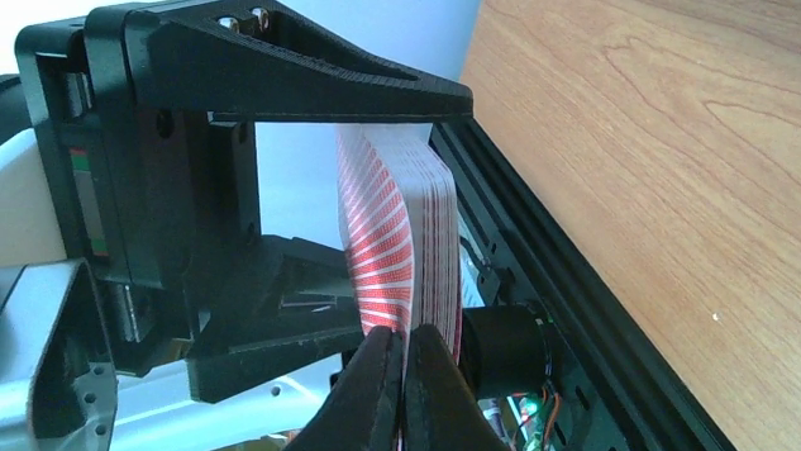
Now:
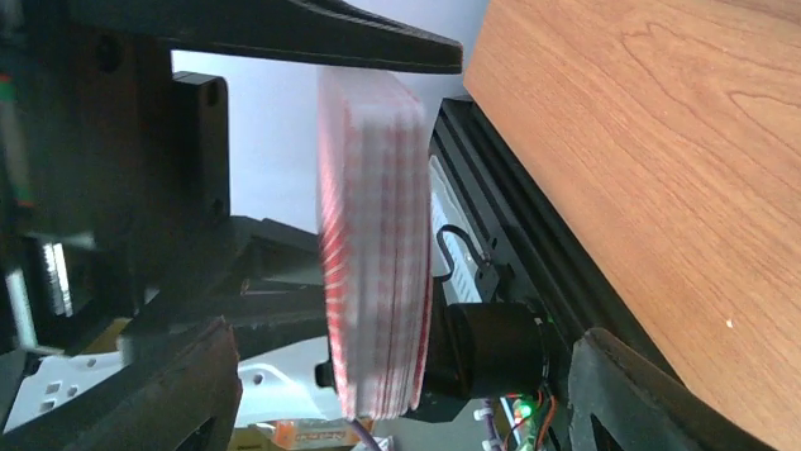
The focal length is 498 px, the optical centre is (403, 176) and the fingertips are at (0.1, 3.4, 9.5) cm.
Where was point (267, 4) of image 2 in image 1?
[304, 77]
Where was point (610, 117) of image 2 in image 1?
[597, 125]
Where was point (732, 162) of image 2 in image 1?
[709, 166]
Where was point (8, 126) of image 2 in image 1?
[83, 190]
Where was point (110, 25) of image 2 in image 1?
[170, 106]
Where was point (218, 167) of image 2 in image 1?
[250, 195]
